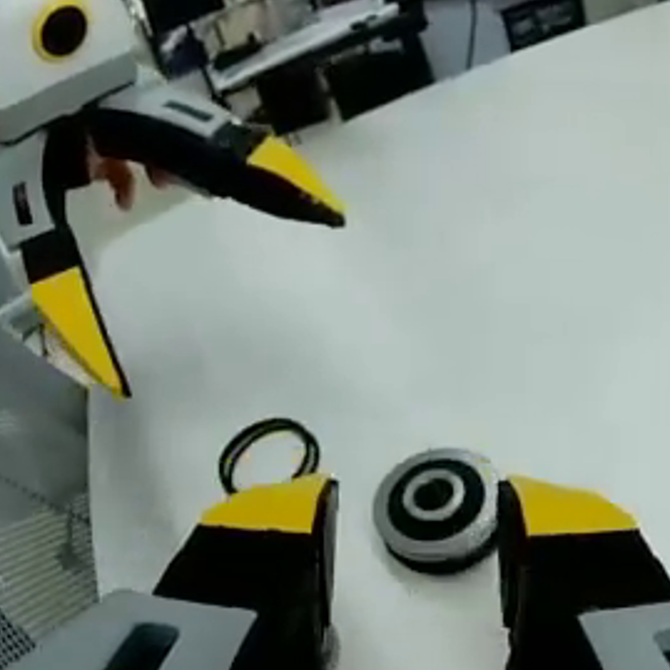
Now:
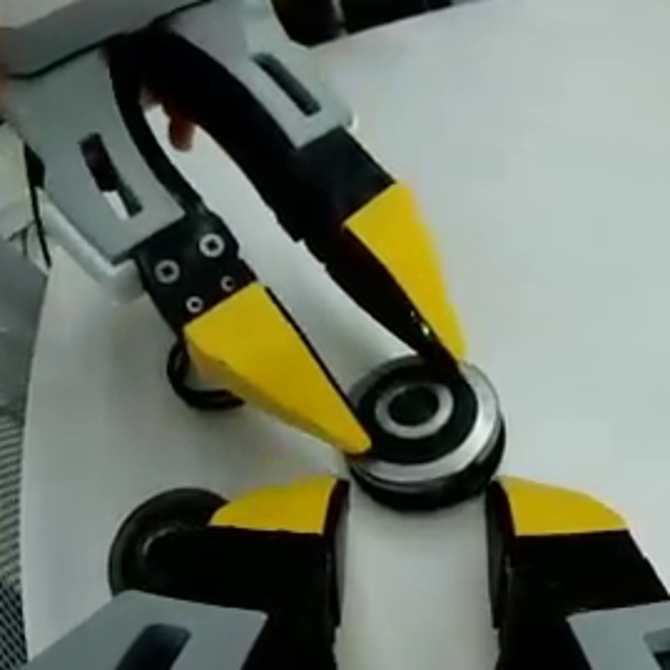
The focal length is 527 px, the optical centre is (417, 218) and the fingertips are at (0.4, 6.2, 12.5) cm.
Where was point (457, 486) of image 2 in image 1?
[470, 555]
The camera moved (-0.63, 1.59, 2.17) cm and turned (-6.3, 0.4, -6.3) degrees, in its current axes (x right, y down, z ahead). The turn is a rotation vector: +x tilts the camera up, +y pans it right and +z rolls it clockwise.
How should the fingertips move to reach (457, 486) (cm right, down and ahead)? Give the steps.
In image 1: (470, 555)
Lens distortion: too large to triangulate
Depth ~ 11.4 cm
Right of the camera ~ 1.0 cm
Down from the camera ~ 6.4 cm
From the fingertips = (right, down, depth) - fingertips = (1.0, 6.4, 11.4) - (0.4, 6.2, 12.5) = (0.6, 0.2, -1.1) cm
Between the fingers? yes
